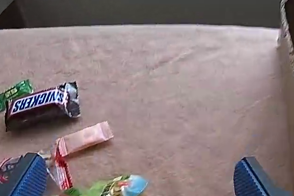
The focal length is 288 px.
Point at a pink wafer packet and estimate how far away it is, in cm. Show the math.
Pixel: (87, 138)
Edge pixels: (58, 149), (110, 128)
Apparent span = √((110 − 58)² + (149 − 128)²) = 56 px
True span ≈ 4.9 cm
Depth = focal length × true span ÷ apparent span = 288 × 4.9 ÷ 56 = 25.2 cm
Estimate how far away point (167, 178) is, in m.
0.207
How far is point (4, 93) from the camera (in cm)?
29.7
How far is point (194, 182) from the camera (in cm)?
20.0
